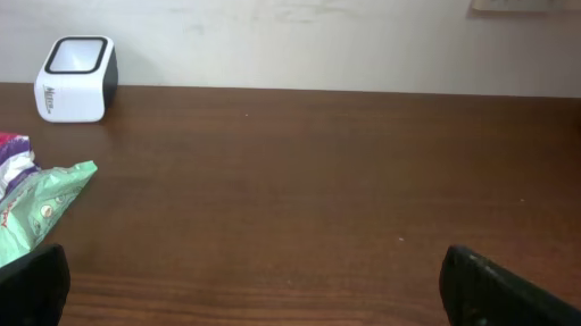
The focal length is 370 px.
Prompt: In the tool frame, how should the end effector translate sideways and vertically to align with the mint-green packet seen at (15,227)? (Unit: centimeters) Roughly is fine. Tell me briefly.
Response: Shift 18 cm left and 12 cm down.

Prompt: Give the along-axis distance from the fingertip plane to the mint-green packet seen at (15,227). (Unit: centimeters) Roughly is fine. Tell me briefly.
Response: The mint-green packet seen at (15,227) is 15 cm ahead.

